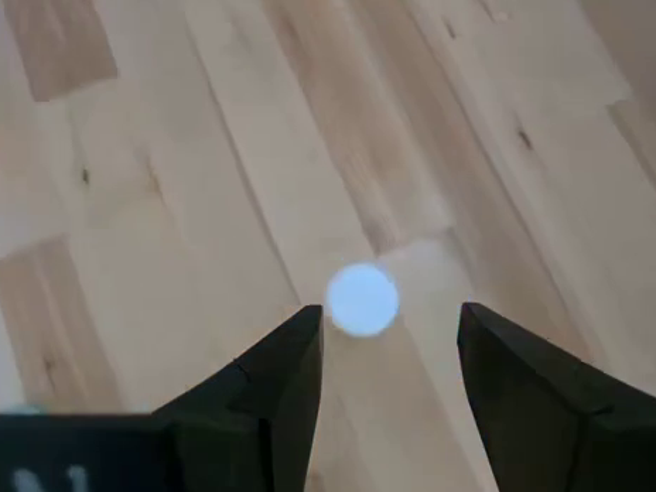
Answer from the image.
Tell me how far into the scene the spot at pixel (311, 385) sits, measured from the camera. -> 89 millimeters.
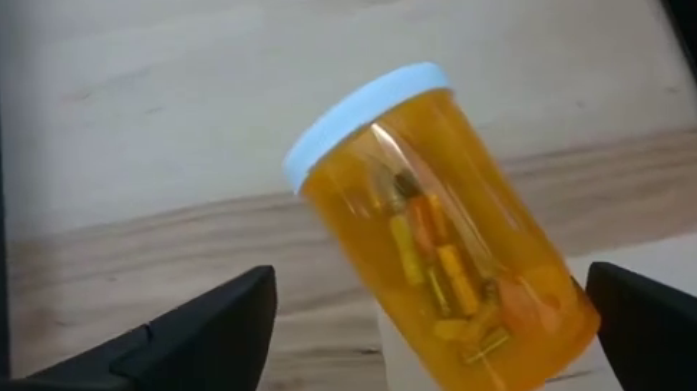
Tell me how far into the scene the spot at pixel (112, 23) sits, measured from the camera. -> 158 millimeters.
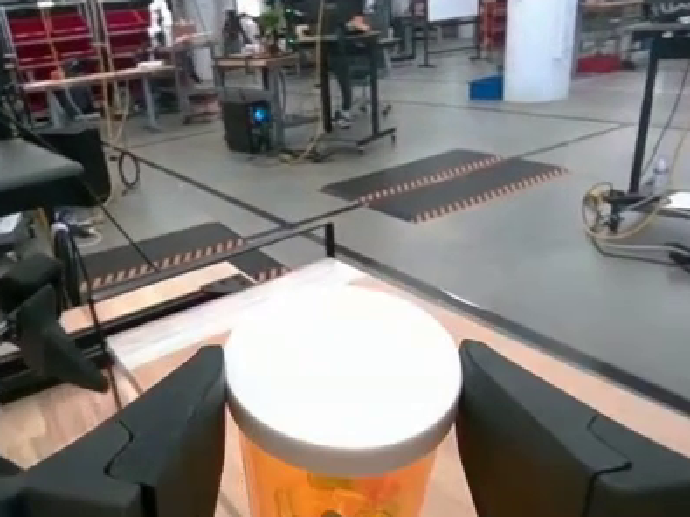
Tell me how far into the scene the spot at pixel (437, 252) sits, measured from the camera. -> 3009 millimeters.
